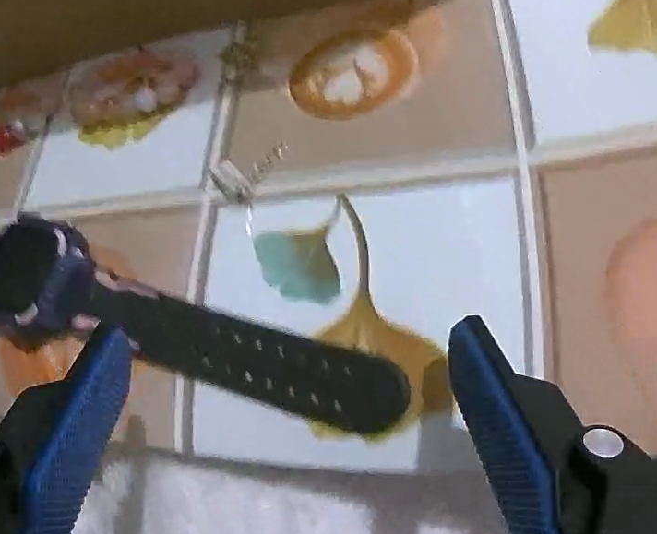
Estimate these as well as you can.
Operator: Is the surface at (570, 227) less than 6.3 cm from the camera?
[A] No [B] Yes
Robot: A
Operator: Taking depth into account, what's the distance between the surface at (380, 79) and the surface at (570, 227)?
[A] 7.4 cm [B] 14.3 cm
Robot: A
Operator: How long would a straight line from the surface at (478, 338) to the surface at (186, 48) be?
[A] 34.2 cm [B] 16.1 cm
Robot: B
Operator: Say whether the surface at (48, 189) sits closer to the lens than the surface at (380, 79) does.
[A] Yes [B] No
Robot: B
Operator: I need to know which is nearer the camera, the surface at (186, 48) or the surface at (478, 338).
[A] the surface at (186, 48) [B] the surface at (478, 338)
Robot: B
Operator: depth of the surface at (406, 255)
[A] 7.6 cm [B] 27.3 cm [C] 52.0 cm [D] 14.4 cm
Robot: D
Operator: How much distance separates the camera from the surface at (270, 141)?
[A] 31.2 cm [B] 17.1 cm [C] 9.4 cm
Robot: B
